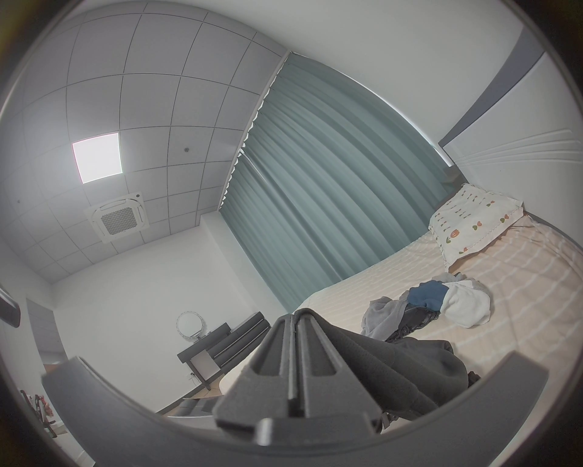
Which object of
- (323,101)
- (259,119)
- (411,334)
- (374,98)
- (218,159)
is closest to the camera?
(411,334)

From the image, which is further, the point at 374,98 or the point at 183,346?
the point at 183,346

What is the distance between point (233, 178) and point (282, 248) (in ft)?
5.357

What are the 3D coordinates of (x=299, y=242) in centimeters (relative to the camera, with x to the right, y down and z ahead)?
(13.1, 12.7, 226.7)

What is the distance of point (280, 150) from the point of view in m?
1.957

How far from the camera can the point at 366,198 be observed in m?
1.508

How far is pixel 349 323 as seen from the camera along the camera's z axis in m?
0.766

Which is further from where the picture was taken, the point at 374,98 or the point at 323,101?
the point at 323,101

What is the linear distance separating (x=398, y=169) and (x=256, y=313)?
10.152ft

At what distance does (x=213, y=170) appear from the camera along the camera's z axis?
8.065 feet

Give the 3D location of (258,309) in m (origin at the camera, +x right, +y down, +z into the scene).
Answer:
(-0.629, 1.454, 2.839)

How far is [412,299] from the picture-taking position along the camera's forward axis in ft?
1.536

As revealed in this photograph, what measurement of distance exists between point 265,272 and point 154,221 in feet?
7.695

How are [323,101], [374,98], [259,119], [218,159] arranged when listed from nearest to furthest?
[374,98]
[323,101]
[259,119]
[218,159]

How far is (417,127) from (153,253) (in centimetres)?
442.7

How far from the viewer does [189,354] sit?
1791mm

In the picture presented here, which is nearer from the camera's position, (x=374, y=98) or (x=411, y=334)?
(x=411, y=334)

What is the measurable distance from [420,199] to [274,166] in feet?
5.926

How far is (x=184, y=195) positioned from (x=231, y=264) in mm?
1593

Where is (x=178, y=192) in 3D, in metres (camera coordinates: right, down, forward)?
(-1.904, -0.700, 2.283)

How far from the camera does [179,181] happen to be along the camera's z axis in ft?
6.976

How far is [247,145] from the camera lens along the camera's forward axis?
7.526 ft

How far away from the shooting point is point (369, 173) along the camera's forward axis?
1400 millimetres
